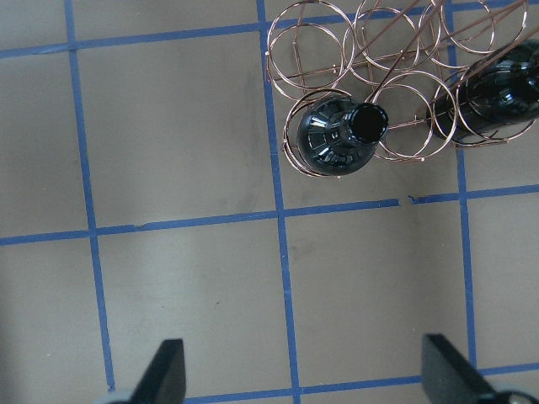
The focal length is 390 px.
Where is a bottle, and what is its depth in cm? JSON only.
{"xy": [341, 130], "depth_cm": 27.0}
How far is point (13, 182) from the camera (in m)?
0.50
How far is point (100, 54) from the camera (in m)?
0.49
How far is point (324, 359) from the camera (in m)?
0.52
